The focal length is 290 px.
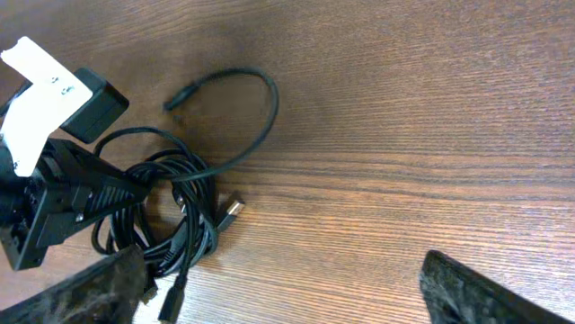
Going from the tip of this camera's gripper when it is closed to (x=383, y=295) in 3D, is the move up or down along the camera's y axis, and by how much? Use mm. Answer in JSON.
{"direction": "down", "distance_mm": 58}

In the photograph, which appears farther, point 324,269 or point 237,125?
point 237,125

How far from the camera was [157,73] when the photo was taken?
1.034 feet

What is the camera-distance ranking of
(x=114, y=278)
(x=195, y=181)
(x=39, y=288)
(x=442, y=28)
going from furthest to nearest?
(x=39, y=288) → (x=195, y=181) → (x=442, y=28) → (x=114, y=278)

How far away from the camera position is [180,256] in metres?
0.25

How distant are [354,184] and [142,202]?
0.21m

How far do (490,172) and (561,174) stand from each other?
34 mm

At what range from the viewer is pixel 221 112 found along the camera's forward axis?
0.27 m

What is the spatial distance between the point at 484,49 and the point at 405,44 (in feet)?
0.16

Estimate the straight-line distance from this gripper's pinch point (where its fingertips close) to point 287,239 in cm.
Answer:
14.0

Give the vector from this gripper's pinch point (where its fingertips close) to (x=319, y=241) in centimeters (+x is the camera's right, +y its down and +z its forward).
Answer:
(2.6, 2.6, 12.7)

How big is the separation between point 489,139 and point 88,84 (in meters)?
0.26

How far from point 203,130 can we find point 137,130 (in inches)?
3.05

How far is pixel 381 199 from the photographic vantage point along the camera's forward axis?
0.21 meters

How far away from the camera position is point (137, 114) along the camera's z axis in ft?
1.05

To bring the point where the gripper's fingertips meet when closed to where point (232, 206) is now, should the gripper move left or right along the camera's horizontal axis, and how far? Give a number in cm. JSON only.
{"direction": "left", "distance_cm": 4.5}

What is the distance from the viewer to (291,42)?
0.825 feet

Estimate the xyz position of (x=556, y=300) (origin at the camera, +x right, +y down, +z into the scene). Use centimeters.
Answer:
(15.3, 7.8, 16.3)

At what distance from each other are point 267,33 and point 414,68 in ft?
0.43

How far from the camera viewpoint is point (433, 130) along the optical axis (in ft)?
0.65

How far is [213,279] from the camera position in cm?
25.6

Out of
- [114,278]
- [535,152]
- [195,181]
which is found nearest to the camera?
[114,278]

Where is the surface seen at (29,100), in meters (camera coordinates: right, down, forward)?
(-0.151, -0.036, 0.171)

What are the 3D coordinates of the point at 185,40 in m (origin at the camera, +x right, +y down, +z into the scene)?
(-0.104, -0.125, 0.303)

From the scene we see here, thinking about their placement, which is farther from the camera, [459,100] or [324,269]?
[324,269]

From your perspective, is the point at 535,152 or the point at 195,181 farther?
the point at 195,181

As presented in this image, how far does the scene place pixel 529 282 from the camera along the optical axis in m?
0.17
